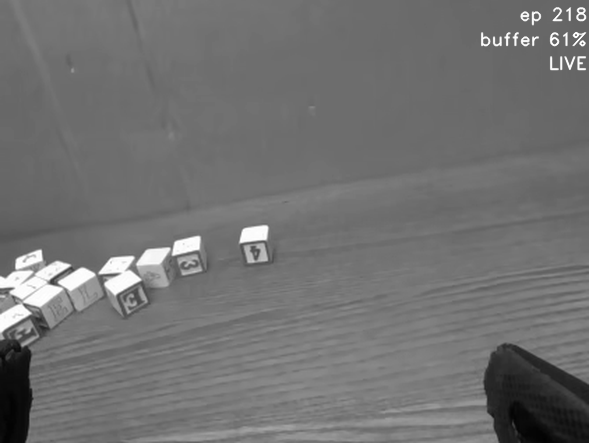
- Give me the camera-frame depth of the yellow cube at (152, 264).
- Around 0.469 metres.
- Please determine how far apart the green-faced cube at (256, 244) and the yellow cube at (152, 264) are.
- Around 0.109 metres.
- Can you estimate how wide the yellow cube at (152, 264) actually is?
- Around 0.037 metres.
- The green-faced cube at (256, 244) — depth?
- Around 0.475 metres.
